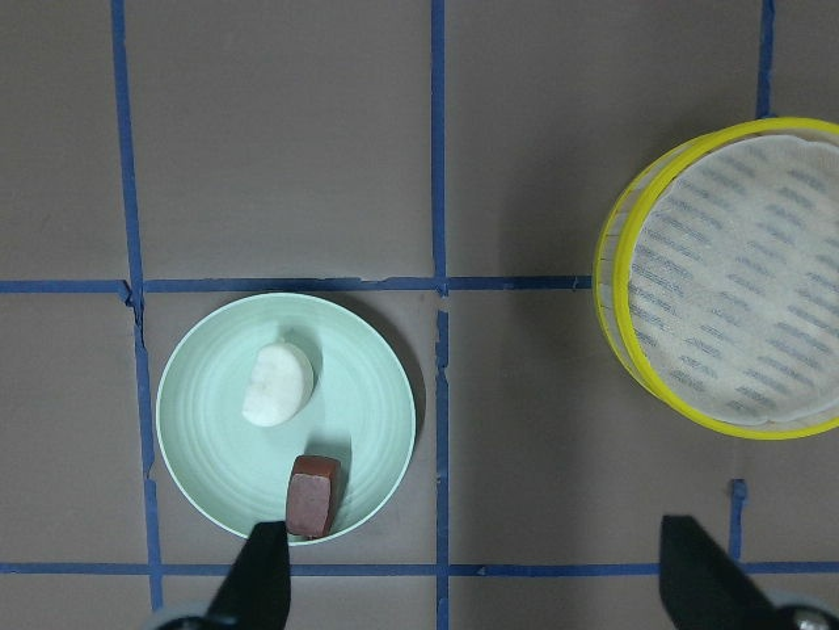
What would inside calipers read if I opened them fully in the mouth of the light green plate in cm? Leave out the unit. 18.9
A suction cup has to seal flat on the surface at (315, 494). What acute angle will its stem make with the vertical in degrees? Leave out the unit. 3
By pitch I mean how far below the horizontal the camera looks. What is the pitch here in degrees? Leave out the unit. 83
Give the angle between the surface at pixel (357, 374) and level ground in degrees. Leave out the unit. 5
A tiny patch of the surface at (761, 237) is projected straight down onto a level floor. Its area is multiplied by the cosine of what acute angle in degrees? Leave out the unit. 3
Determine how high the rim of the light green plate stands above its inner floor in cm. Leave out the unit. 2.3
